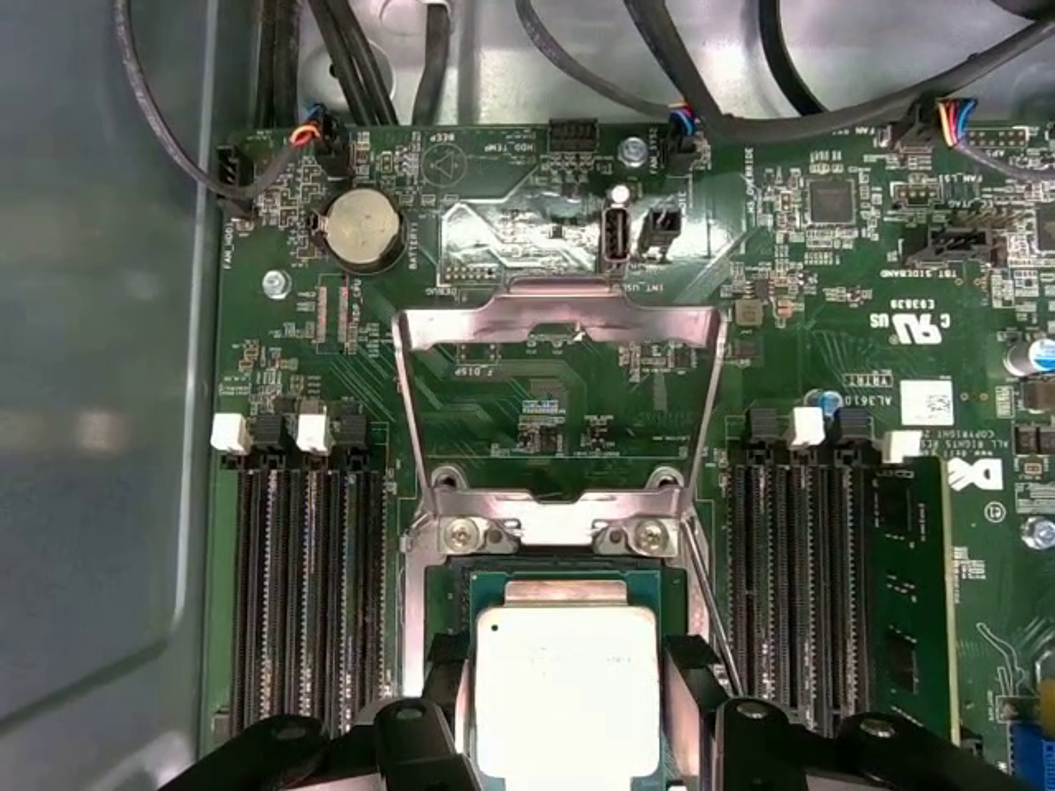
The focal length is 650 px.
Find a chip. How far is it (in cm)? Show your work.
Location: (829, 196)
Edges: (810, 201), (853, 201)
Size in pixels = 853 - 810 = 43 px
Real size ≈ 1.1 cm
Depth = focal length · real size / size in pixels = 650 · 1.1 / 43 = 16.6 cm
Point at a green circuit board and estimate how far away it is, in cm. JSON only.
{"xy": [797, 239], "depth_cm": 17.0}
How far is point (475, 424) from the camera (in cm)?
16.9
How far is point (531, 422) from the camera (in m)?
0.168
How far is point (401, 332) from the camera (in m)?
0.167
